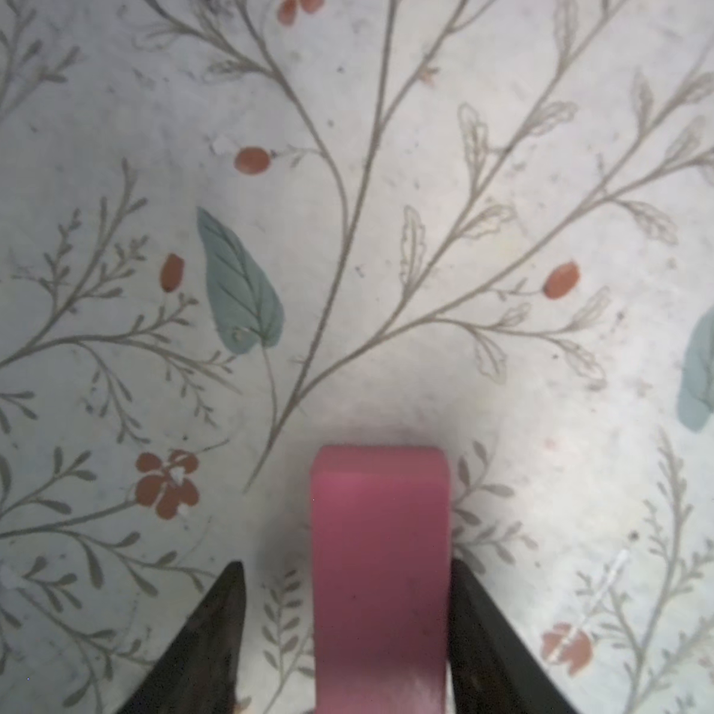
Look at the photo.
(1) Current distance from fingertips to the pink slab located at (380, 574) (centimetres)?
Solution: About 1.6 cm.
